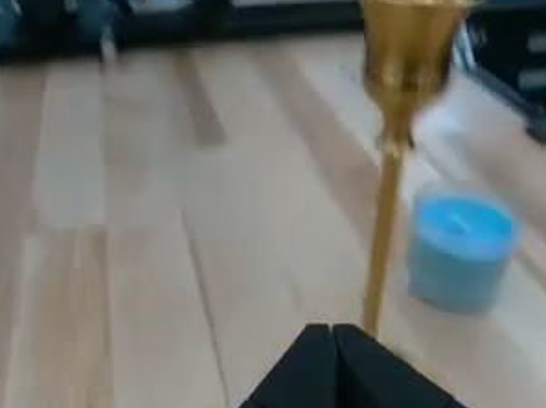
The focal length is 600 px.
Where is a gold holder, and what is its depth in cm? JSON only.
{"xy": [416, 4], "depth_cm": 14.1}
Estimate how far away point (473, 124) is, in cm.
45.7
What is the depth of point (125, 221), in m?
0.35
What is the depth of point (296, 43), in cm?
60.4
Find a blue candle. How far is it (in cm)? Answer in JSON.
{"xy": [462, 228], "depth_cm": 28.3}
